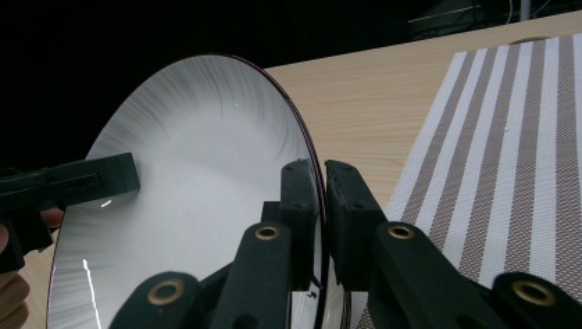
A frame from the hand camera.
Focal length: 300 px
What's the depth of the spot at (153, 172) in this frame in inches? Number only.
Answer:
7.6
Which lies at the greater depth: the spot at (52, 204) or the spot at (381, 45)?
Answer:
spot at (381, 45)
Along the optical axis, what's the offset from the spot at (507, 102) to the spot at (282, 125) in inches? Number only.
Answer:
-6.0
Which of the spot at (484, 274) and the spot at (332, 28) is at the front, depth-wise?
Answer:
spot at (484, 274)
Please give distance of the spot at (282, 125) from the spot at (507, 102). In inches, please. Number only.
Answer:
10.5
